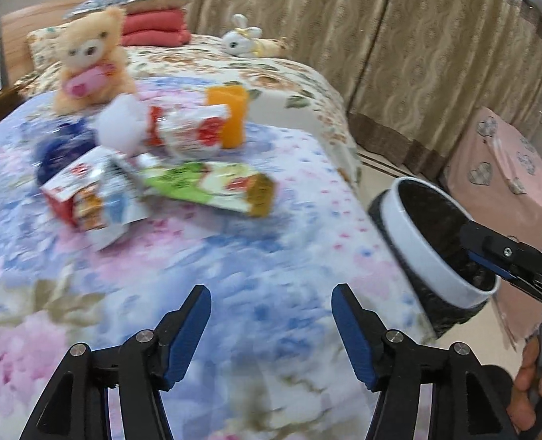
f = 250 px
Operator: For this image, is pixel column 85, row 223 less than 7 centimeters away from the camera?
Robot: No
Operator: For this image, is pixel column 188, row 124 less than 51 centimeters away from the camera?
Robot: Yes
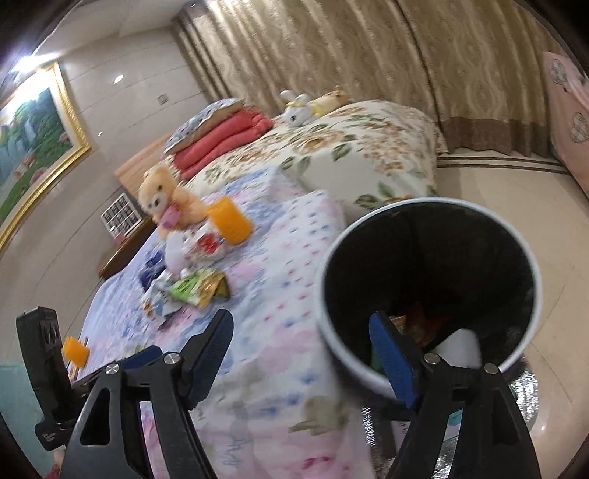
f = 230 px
Operator: For this image, is pixel column 289, row 75 less than 200 centimeters away from the camera?
Robot: Yes
Operator: For this image, is pixel column 253, row 155 less than 200 centimeters away from the camera?
Robot: Yes
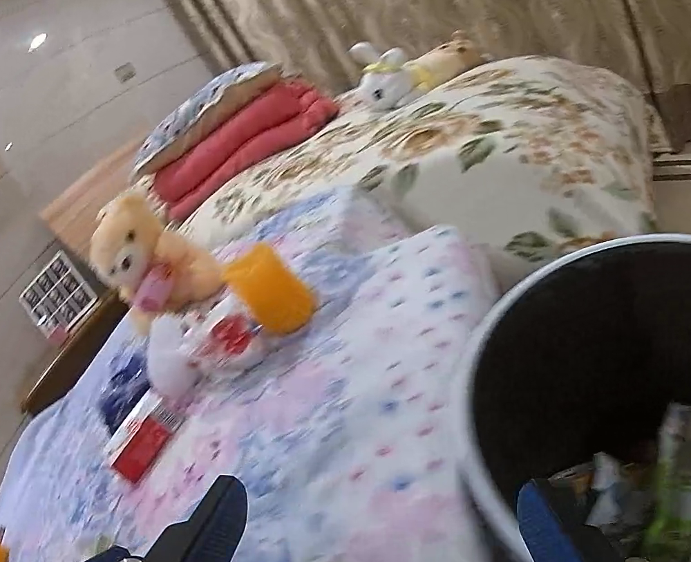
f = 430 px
Operator: For this image, is pixel column 147, row 457 less than 50 centimeters away from the camera?
Robot: Yes
Operator: For this image, is pixel column 603, row 108 less than 50 centimeters away from the camera?
Robot: No
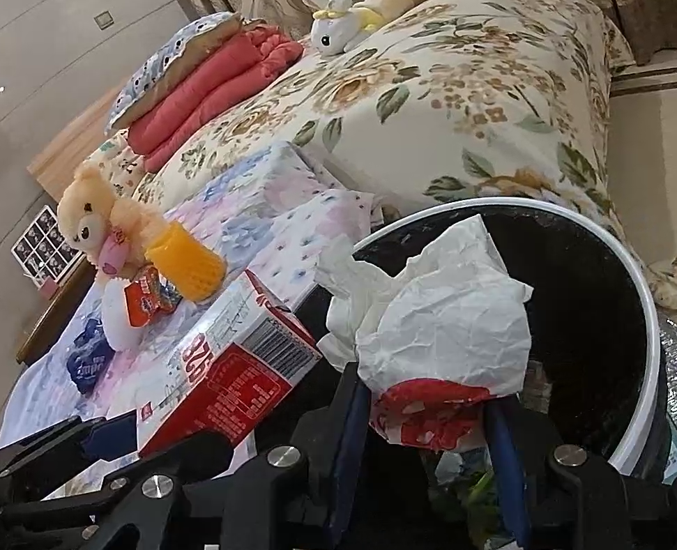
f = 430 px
Operator: For this image, is pixel column 83, row 280 less than 220 centimeters away from the camera?
Robot: Yes
Operator: For this image, is pixel column 153, row 461 less than 20 centimeters away from the camera?
Robot: Yes
